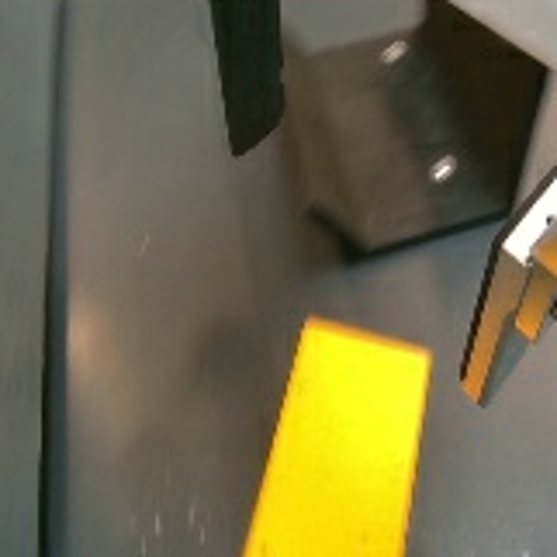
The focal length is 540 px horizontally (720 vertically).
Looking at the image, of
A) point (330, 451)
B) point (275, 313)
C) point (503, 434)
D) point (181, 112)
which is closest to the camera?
point (330, 451)

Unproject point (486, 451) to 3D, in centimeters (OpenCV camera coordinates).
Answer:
(8.3, 5.2, 20.6)

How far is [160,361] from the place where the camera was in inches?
9.65

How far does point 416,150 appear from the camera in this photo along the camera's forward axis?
0.281m

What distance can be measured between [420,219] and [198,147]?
0.128m

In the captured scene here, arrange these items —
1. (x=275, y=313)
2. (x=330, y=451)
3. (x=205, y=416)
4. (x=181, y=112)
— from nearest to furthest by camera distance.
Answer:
(x=330, y=451) < (x=205, y=416) < (x=275, y=313) < (x=181, y=112)

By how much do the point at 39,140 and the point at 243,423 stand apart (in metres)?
0.169

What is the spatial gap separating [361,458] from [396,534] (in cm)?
2.3

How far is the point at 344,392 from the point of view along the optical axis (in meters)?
0.191

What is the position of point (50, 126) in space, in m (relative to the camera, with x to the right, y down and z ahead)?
(-0.125, -0.062, 0.316)

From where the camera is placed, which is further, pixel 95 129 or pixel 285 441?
pixel 95 129

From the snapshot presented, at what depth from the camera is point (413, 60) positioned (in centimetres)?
31.5

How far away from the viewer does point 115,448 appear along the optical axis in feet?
0.746

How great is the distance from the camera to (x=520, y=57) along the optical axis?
22.6cm

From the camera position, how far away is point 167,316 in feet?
0.842

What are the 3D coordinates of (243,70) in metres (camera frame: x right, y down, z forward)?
(-0.010, -0.046, 0.166)

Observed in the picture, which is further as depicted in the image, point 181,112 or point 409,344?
point 181,112

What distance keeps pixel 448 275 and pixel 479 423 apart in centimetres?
5.9

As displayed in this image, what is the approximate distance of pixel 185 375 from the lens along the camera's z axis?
240 millimetres

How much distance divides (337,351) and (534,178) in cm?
14.6

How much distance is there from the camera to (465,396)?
21.9 centimetres

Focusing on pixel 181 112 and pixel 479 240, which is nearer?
pixel 479 240

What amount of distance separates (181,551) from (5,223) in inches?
5.67
